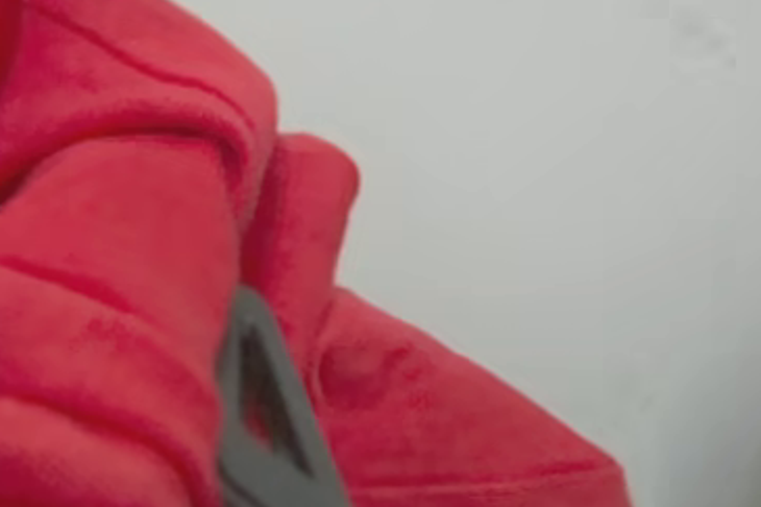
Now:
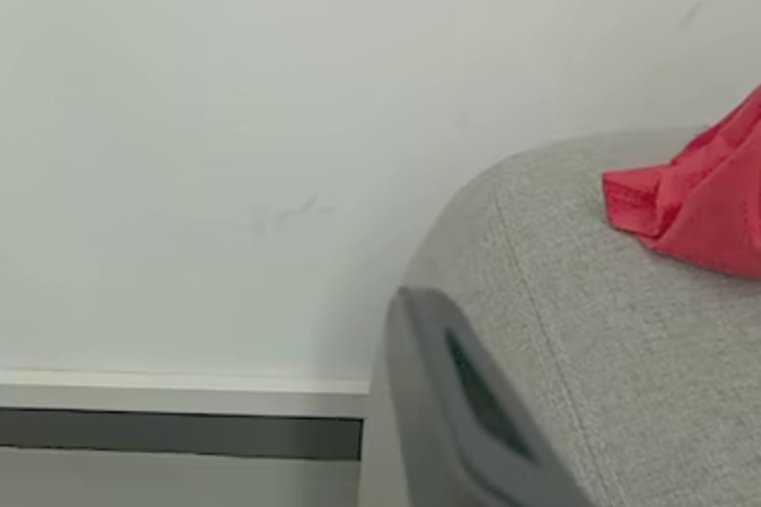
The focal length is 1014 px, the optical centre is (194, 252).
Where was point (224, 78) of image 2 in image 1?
[509, 285]
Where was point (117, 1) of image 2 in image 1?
[389, 226]
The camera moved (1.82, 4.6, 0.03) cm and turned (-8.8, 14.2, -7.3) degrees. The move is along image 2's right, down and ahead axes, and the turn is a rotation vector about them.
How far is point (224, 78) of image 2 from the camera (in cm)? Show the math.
Match in image 1: (509, 285)
Lens distortion: small
With the camera's turn undone = (509, 285) rotated by (8.8, -14.2, 7.3) degrees = (252, 153)
Parallax in y = 153 − 78 = 75 px
Pixels from centre = 153 − 252 = -99 px
Depth = (focal length × move down − pixels from centre × move ahead) ÷ parallax = (1014 × 4.6 − (-99) × 0.03) ÷ 75 = (4664.4 − (-2.97)) ÷ 75 = 4667.37 ÷ 75 = 62.2 cm
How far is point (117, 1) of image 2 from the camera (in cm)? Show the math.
Match in image 1: (389, 226)
Lens distortion: small
With the camera's turn undone = (389, 226) rotated by (8.8, -14.2, 7.3) degrees = (148, 79)
Parallax in y = 79 − 1 = 78 px
Pixels from centre = 79 − 252 = -173 px
Depth = (focal length × move down − pixels from centre × move ahead) ÷ parallax = (1014 × 4.6 − (-173) × 0.03) ÷ 78 = (4664.4 − (-5.19)) ÷ 78 = 4669.59 ÷ 78 = 59.9 cm
